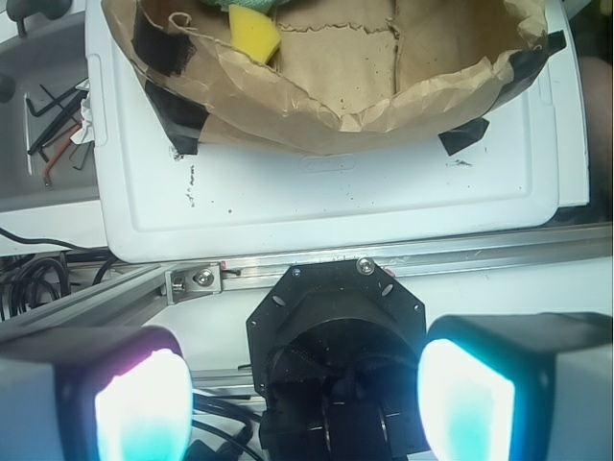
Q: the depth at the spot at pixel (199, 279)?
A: 10.3 inches
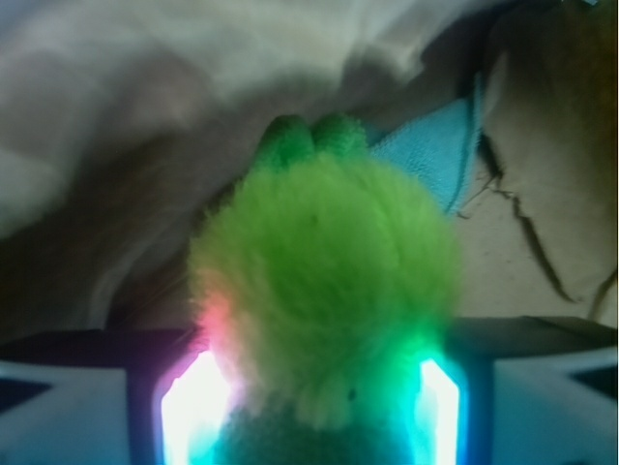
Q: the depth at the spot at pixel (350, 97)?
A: 6.1 inches
